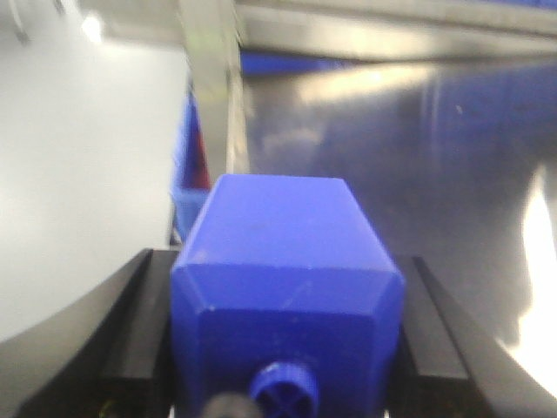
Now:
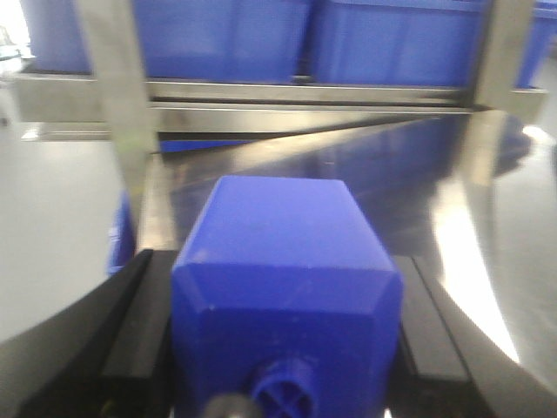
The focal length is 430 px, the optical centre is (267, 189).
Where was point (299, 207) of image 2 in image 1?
moved
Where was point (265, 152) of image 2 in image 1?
[369, 82]
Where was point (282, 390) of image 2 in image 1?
moved
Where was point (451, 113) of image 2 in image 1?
out of view
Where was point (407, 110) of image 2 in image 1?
[556, 41]
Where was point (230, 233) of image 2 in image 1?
moved
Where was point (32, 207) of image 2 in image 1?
[89, 105]
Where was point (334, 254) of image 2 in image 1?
moved
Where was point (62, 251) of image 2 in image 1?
[117, 155]
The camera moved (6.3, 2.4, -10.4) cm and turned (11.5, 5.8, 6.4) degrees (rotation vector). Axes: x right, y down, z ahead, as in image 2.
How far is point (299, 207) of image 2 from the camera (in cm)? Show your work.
Match in image 1: it moved, so can't triangulate
Depth ≈ 10.8 cm
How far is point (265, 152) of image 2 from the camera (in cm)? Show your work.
Match in image 1: (369, 82)
Lens distortion: small
Without the rotation = (369, 82) rotated by (-11.5, -5.8, -6.4) degrees = (314, 164)
Disparity in x = 314 - 265 = 49 px
Pixels from centre = 314 - 267 = 47 px
Depth = (focal length · move right - pixels from centre · move ahead) / disparity = (430 · 6.3 - 47 · (-10.4)) / 49 = (2709 - (-488.8)) / 49 = 3197.8 / 49 = 65.3 cm
